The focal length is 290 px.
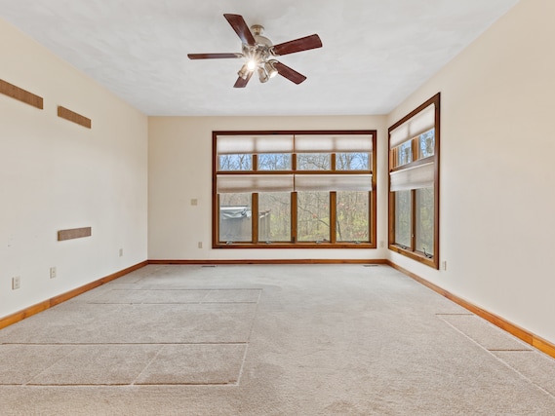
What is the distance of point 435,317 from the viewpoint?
9.65ft

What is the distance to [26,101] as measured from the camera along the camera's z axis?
303 cm

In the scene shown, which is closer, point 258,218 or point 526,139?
point 526,139

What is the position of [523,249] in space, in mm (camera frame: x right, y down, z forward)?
(2043, 348, 2415)

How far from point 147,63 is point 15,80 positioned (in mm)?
1295

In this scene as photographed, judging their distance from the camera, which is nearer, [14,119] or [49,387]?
[49,387]

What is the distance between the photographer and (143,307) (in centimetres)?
329

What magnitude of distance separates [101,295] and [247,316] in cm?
206

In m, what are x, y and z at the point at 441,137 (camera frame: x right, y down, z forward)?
(2.09, -0.89, 3.71)

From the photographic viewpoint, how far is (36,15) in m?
2.70

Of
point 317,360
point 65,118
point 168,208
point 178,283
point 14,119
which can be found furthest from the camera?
point 168,208

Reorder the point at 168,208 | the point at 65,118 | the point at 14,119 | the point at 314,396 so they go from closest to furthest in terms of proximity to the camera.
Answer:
the point at 314,396, the point at 14,119, the point at 65,118, the point at 168,208

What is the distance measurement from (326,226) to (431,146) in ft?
7.95

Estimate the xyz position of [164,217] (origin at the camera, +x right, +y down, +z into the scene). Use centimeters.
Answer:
(-219, 19, 573)

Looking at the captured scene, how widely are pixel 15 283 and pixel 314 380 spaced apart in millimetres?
2994

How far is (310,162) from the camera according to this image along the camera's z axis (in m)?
5.77

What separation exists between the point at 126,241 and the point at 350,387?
4411mm

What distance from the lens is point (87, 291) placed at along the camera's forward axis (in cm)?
392

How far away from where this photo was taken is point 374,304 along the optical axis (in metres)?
3.33

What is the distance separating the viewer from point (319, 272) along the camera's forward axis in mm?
4929

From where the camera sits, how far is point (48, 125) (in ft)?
10.9

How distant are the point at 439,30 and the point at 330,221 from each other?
3609 mm

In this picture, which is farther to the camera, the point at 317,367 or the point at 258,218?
the point at 258,218
